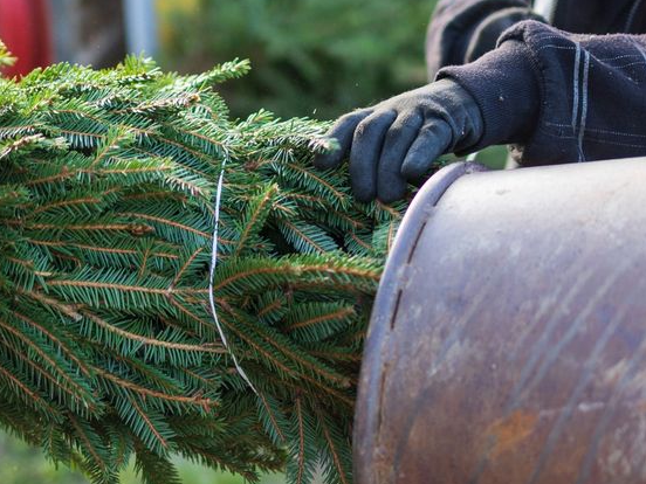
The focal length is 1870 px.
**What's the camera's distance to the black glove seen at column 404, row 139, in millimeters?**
1897 mm

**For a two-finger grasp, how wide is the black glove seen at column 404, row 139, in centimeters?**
9.0 cm

